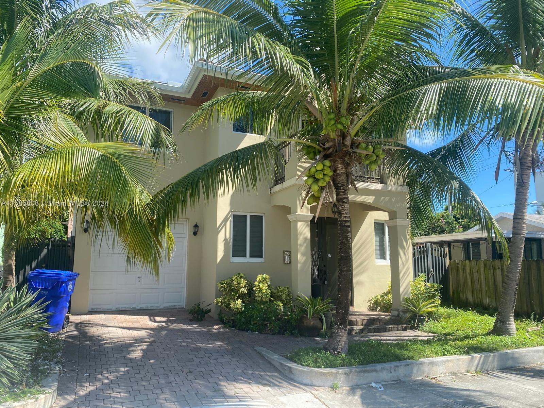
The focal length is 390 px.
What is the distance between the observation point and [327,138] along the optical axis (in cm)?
655

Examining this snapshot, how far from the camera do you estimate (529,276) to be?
1029 centimetres

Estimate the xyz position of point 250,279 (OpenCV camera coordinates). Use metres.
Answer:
(-0.58, 1.99, 10.40)

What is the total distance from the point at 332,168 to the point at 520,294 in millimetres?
7323

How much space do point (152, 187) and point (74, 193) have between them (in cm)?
102

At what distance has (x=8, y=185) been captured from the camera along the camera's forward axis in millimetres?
4621

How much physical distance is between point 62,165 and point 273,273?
23.0ft

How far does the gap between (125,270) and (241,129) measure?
5116mm

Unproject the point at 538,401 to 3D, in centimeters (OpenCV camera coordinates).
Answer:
(351, 260, 520)

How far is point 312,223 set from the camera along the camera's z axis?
11.8 m

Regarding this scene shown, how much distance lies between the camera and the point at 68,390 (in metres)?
5.14

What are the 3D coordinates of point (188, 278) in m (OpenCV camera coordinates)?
(-2.39, 2.15, 11.36)

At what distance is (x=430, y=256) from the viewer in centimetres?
1255

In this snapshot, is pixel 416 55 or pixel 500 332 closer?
pixel 416 55

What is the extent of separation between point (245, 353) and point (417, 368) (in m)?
2.92

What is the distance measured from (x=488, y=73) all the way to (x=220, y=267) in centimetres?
718

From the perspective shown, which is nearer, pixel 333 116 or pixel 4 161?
pixel 4 161

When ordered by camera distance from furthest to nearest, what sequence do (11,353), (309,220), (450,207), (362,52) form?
(309,220) → (450,207) → (362,52) → (11,353)

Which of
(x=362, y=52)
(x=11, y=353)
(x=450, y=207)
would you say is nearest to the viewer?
(x=11, y=353)

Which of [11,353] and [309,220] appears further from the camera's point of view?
[309,220]

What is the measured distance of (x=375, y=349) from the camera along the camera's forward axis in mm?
6766

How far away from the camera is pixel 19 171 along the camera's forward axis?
15.1 ft

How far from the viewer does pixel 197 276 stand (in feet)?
37.6
